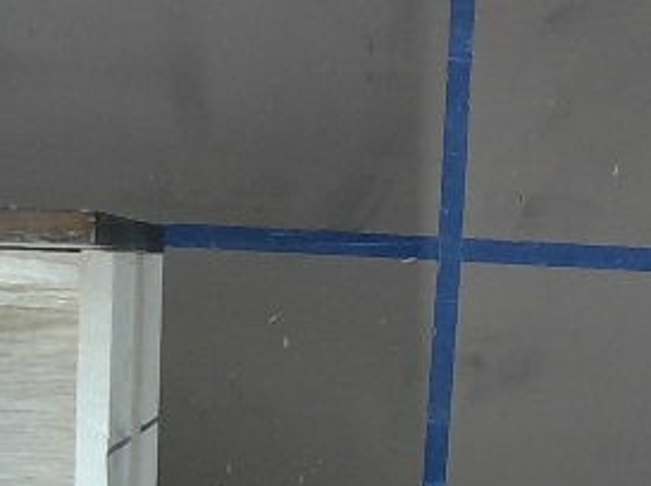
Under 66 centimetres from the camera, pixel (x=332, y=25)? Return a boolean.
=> True
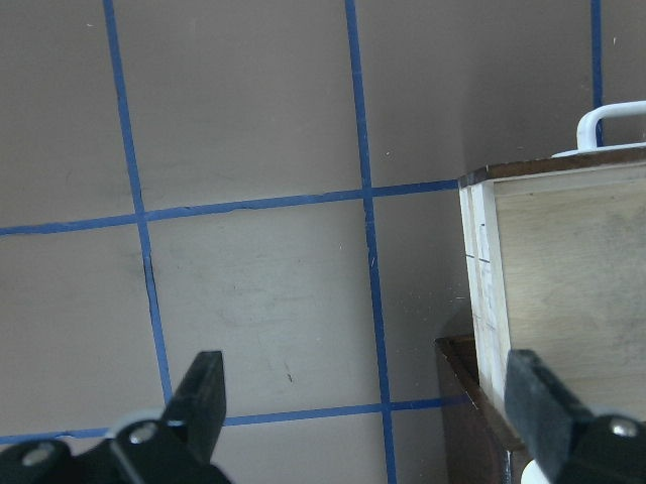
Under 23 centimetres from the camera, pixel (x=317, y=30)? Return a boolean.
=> False
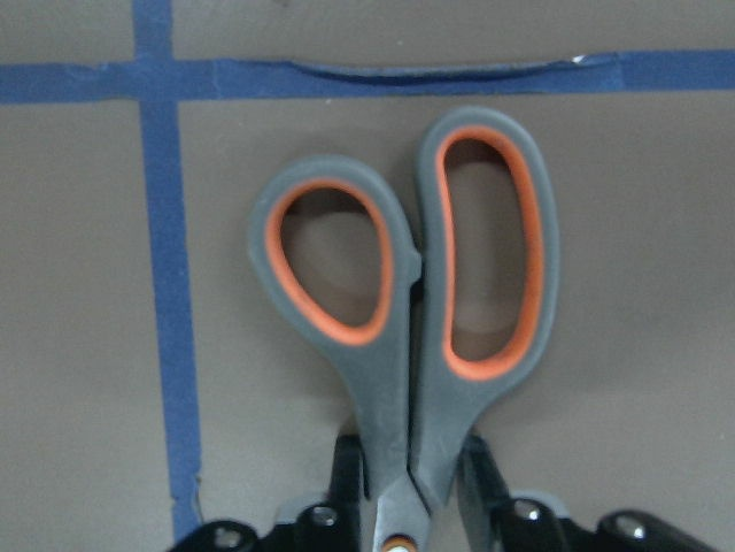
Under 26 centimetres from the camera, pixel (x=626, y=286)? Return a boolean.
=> True
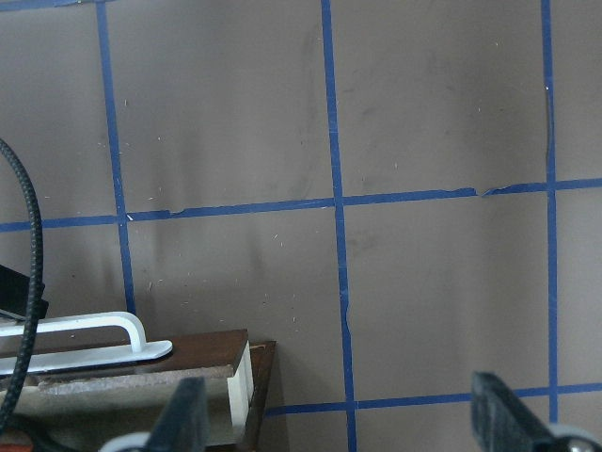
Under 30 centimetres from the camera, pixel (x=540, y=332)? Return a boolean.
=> False
